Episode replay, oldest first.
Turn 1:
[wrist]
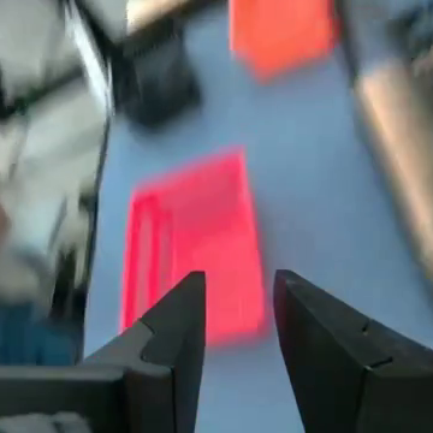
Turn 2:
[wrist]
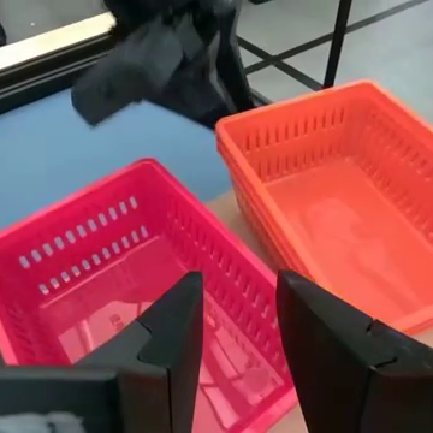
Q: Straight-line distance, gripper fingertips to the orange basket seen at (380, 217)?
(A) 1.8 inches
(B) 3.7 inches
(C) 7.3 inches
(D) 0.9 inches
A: C
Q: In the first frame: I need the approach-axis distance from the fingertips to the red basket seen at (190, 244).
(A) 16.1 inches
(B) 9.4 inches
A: B
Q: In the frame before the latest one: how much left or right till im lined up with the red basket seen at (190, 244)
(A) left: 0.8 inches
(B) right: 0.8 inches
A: A
